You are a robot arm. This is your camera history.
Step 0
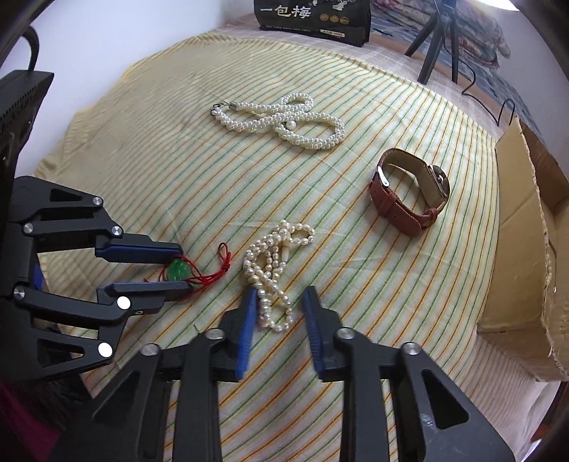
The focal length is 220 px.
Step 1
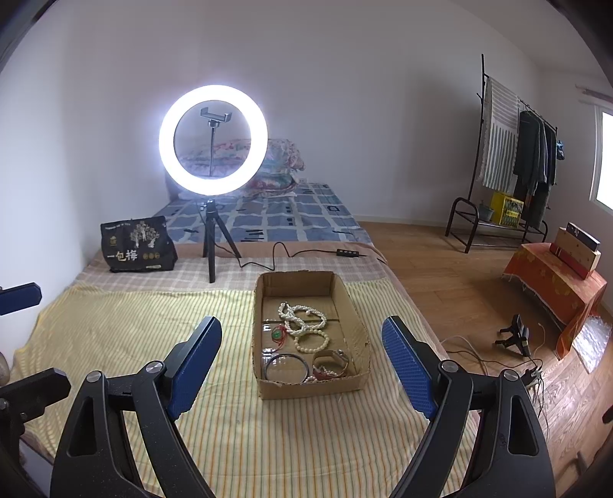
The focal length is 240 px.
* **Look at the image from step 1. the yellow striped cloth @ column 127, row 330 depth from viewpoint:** 37.5 cm
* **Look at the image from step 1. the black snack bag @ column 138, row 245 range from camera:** 54.3 cm
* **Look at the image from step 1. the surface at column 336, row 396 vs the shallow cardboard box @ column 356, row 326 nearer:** the surface at column 336, row 396
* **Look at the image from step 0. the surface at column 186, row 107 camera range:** 19.3 cm
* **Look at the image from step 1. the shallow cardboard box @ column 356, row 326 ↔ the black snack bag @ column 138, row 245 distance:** 59.0 cm
